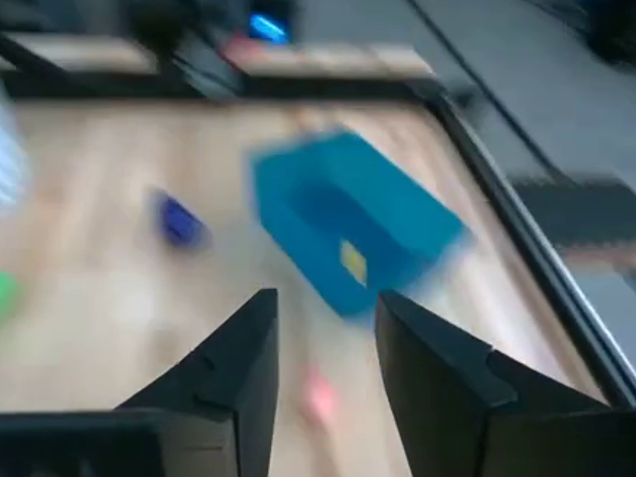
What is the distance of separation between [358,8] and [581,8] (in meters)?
1.680

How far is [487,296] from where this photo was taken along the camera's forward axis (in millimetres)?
452

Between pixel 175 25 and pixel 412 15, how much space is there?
128.94 inches

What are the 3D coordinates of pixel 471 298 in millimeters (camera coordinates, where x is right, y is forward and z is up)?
(141, 448, -55)

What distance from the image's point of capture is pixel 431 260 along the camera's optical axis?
0.394 meters

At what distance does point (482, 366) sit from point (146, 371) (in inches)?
13.17

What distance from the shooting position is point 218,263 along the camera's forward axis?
0.440 metres

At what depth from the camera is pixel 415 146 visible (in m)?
0.617

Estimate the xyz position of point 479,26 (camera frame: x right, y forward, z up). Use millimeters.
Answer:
(1137, 3382, 1497)

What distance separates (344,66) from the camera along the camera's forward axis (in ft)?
2.459

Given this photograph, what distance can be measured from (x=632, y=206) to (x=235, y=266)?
2.071 metres

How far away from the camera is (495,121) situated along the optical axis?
8.055 ft

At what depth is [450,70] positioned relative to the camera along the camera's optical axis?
282.2cm

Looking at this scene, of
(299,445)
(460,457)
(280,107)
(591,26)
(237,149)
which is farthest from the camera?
(591,26)

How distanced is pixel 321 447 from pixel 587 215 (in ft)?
6.246

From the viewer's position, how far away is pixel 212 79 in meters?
0.615

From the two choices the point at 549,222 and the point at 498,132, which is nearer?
the point at 549,222

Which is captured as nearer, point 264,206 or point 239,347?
point 239,347

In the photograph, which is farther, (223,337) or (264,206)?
(264,206)

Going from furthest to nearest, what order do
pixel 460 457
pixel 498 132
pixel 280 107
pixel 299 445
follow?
pixel 498 132 > pixel 280 107 > pixel 299 445 > pixel 460 457

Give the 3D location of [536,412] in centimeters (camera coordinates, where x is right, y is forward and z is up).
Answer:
(2.6, 5.9, -2.1)

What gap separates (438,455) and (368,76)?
68.9 cm

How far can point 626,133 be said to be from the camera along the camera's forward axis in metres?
2.526
